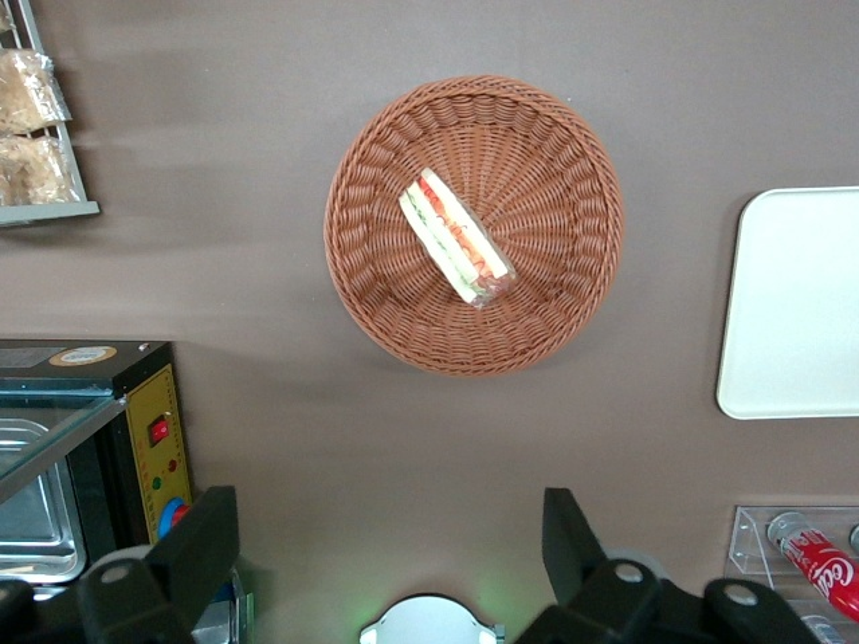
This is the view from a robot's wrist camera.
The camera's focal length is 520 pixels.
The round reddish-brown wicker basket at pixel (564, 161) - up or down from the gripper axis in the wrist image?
up

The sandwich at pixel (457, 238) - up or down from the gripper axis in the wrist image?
up

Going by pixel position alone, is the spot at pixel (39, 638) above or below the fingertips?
below

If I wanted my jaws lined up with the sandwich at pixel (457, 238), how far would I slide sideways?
right: 3.6 cm

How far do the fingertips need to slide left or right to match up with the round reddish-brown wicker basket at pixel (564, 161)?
right: 14.5 cm

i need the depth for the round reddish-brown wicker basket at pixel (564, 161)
around 51.6 cm

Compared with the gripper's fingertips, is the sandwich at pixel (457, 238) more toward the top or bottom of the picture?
top

